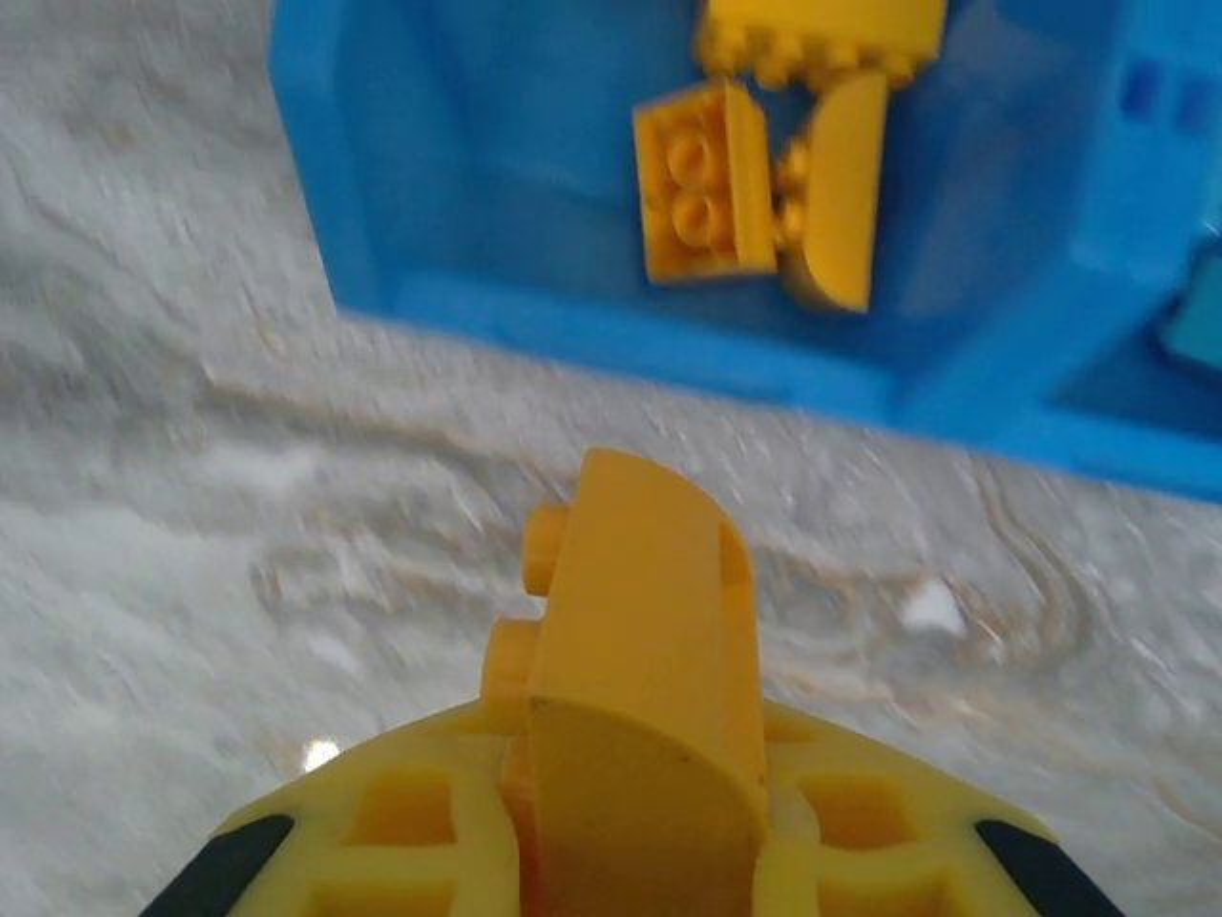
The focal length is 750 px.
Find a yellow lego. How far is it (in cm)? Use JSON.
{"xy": [701, 138], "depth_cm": 20.5}
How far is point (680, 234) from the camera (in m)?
0.212
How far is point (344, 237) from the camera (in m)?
0.155
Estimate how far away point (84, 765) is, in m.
0.243
